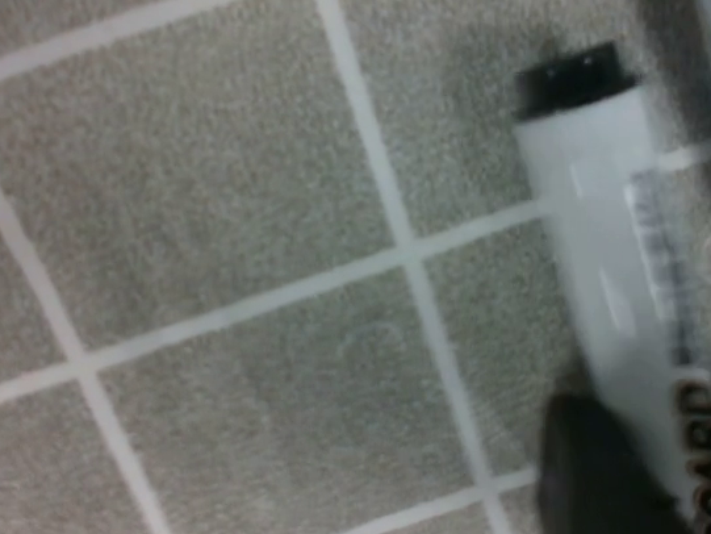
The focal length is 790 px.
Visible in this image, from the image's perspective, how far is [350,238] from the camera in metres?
0.108

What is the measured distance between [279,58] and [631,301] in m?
0.054

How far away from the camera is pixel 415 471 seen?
0.382 ft

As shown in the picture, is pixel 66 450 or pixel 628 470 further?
pixel 66 450

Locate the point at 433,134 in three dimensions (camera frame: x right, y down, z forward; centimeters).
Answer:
(1.0, -1.7, 10.6)

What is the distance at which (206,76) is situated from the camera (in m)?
0.102

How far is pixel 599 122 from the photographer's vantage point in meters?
0.097

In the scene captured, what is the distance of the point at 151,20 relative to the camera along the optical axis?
0.328 feet

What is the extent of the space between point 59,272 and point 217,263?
0.067 feet

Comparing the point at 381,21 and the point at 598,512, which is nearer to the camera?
the point at 598,512

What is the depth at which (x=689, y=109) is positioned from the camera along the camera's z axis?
0.351 ft

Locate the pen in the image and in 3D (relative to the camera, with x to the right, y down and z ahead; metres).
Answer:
(613,284), at (0.033, 0.002, 0.102)

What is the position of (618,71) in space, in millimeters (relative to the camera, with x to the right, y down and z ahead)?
(32, -24, 97)

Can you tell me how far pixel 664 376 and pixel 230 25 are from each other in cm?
7.1

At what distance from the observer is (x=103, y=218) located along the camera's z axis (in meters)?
0.105

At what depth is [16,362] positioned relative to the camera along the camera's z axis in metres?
0.108
